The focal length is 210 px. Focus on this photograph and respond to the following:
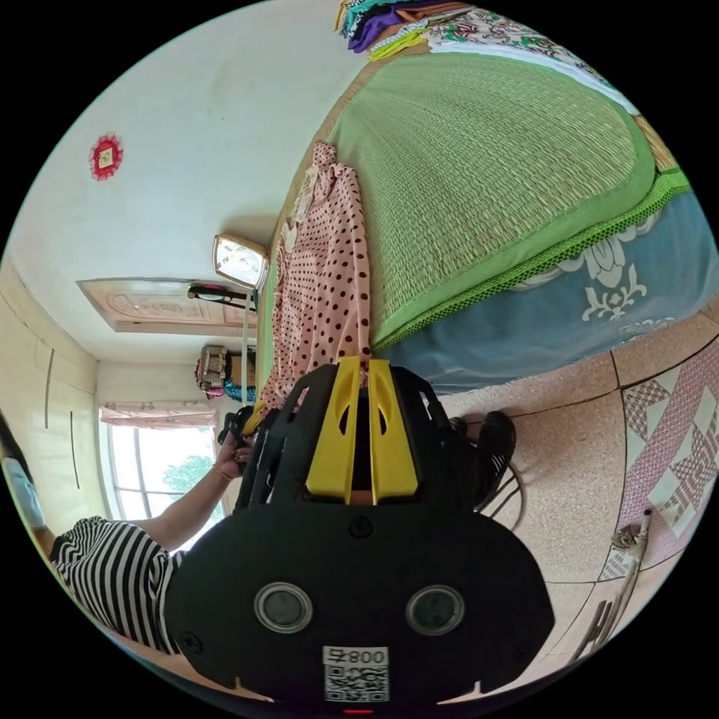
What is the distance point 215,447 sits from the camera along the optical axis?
3.08m

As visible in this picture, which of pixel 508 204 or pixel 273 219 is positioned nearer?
pixel 508 204

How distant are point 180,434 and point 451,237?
4507 millimetres

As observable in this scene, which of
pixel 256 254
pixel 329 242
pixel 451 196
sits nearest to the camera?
pixel 451 196

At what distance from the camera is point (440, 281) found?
140 millimetres

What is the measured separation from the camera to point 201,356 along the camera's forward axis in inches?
101.28

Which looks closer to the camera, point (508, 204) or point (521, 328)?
point (508, 204)

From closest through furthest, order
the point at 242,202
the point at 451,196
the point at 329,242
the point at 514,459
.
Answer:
the point at 451,196 < the point at 329,242 < the point at 514,459 < the point at 242,202

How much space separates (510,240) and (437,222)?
6.9 cm

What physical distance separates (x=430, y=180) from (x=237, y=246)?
1.49 metres

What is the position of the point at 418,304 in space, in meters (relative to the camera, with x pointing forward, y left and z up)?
(0.158, -0.044, 0.047)

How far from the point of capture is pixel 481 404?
0.73 metres

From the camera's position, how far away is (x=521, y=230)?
0.299ft

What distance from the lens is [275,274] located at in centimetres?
98.8

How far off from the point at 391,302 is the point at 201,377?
10.713 ft

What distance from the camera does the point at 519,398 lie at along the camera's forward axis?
60.0 centimetres

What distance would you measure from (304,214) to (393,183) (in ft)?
1.65

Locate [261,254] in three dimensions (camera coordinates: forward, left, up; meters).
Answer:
(1.208, 0.682, 0.742)

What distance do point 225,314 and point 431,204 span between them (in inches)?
104.78

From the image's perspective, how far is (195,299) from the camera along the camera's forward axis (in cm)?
168.1

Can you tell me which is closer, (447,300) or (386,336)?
(447,300)

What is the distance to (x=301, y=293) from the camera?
0.49 meters

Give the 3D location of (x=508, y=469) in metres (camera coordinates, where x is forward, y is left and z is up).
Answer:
(0.598, -0.533, -0.381)
